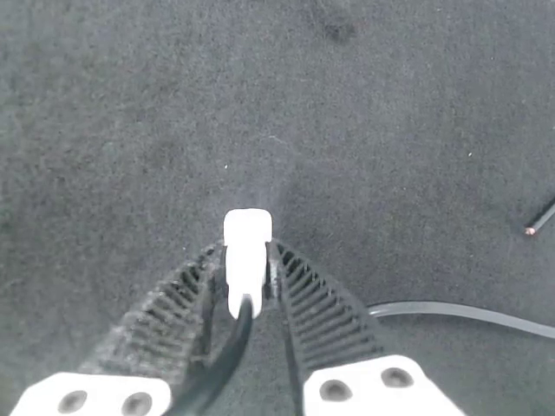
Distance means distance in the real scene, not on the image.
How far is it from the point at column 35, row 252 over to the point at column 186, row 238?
2.2 in.

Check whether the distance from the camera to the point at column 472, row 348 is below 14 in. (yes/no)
Yes.

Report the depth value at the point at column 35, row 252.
6.0 in.

